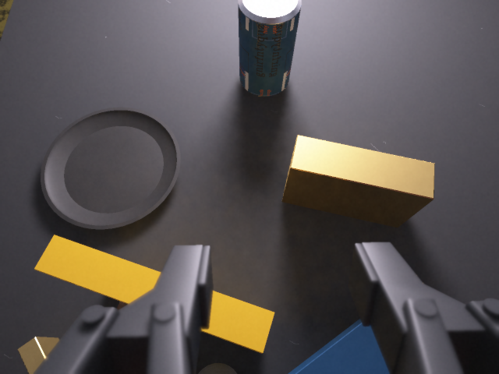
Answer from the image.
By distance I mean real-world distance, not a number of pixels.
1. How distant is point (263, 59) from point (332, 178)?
16.7 cm
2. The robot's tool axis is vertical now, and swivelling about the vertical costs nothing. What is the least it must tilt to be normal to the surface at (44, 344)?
90 deg
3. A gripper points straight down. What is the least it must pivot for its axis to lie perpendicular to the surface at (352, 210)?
90 deg
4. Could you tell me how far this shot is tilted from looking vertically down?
24 deg
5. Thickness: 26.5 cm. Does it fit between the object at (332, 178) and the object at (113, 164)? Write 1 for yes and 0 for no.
0
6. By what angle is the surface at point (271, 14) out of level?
2 deg
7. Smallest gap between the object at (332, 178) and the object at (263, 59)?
11.1 cm
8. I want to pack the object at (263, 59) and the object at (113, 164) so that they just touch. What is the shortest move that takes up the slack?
11.2 cm
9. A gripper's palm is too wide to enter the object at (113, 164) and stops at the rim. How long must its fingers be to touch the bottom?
0.9 cm
